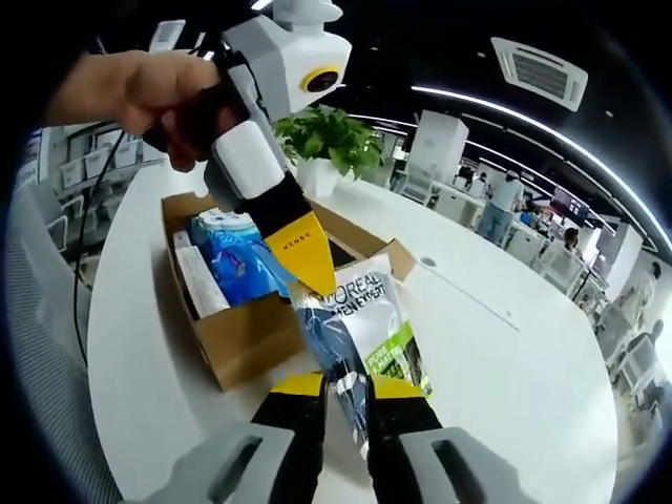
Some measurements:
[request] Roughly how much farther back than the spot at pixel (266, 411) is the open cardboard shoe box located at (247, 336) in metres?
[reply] 0.073 m
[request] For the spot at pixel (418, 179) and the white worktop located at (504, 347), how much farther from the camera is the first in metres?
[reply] 2.835 m
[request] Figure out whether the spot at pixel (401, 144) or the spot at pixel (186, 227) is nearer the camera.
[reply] the spot at pixel (186, 227)
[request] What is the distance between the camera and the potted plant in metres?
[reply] 0.583 m
